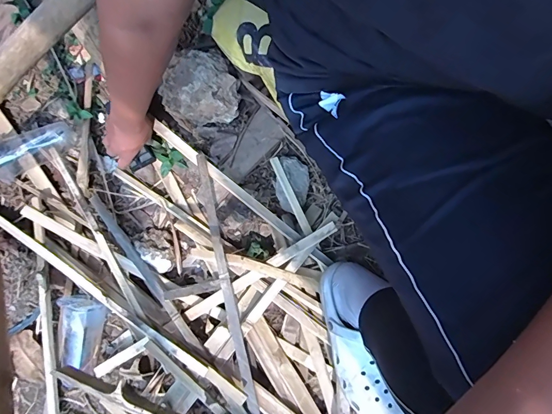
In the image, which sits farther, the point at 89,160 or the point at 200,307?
the point at 89,160

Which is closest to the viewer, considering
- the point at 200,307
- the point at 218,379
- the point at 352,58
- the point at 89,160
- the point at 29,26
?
the point at 352,58

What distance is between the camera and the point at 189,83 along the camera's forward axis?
2.154 feet

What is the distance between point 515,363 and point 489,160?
0.475ft

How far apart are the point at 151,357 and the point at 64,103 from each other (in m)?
0.561

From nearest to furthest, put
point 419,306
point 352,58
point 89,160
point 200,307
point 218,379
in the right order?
point 419,306
point 352,58
point 218,379
point 200,307
point 89,160

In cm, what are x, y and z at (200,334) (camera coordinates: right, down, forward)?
(-14.1, 23.5, 67.3)

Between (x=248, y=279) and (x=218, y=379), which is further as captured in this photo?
(x=248, y=279)

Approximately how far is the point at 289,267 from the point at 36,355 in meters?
0.503

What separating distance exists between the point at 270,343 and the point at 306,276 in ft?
0.457

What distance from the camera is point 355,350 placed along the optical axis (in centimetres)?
62.1

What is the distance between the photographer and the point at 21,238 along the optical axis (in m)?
0.684

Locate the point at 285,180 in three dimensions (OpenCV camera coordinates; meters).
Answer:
(0.017, -0.053, 0.737)

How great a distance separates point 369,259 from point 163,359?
16.73 inches

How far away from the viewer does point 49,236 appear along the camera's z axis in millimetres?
713

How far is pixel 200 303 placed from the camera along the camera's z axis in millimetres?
681

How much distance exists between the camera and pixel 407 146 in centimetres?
32.1

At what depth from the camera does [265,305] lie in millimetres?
682

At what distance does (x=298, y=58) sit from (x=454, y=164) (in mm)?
197

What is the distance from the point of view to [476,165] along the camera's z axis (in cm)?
28.4

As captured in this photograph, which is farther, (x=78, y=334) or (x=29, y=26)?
(x=78, y=334)

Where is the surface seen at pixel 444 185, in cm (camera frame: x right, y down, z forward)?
(12.7, -1.6, 29.0)

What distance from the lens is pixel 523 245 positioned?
9.86 inches
